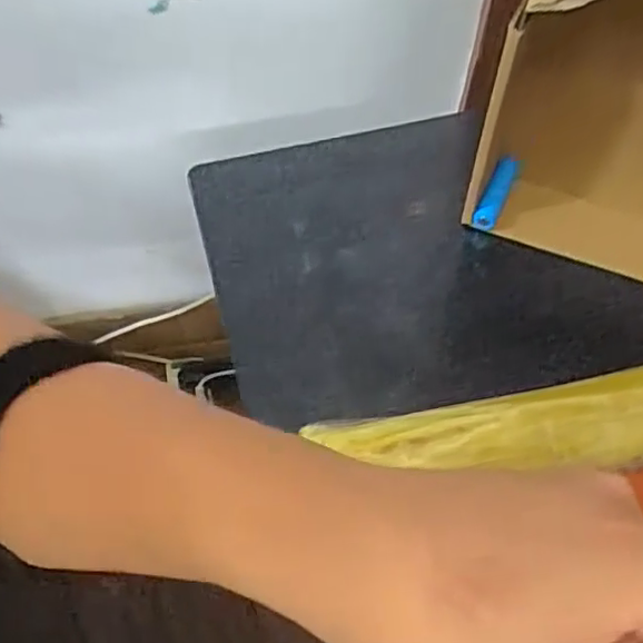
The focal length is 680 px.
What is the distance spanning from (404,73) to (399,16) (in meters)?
0.09

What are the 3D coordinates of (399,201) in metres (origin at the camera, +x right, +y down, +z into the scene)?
(0.051, -0.072, 0.468)

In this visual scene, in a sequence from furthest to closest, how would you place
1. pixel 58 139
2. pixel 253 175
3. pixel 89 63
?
pixel 58 139 → pixel 89 63 → pixel 253 175

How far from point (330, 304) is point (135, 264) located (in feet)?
1.69

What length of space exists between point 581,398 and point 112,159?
62.7cm

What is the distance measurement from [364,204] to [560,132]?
12.4cm

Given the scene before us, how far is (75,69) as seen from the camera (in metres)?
0.66

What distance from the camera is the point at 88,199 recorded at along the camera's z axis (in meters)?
0.80

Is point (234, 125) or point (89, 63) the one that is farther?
point (234, 125)

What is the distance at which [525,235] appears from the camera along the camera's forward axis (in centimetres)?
45.0

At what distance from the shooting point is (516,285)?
43.2 centimetres

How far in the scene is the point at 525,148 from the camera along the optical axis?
0.45 meters

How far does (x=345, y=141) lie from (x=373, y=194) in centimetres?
4.9

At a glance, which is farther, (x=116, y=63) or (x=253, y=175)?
(x=116, y=63)

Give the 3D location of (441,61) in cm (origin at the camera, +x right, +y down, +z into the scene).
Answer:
(14.4, -30.1, 90.6)

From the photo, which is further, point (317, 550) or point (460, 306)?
point (460, 306)

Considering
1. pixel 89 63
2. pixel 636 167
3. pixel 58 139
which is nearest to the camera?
pixel 636 167

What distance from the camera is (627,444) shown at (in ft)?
0.81

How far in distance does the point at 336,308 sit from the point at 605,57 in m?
0.19

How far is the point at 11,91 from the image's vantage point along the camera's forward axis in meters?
0.68

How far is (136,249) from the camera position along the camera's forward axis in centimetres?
86.6

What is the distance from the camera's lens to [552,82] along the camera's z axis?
0.41m

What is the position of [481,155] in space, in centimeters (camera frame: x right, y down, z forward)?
(9.1, -8.9, 41.5)
